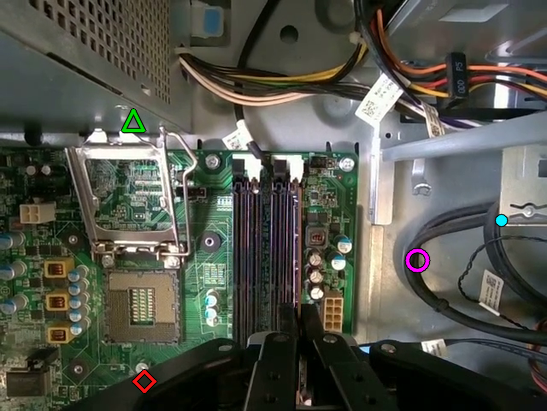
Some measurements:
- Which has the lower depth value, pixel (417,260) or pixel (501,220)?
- The closer one is pixel (501,220).
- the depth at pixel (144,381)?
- Its depth is about 0.085 m.
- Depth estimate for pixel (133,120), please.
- Approximately 0.137 m.
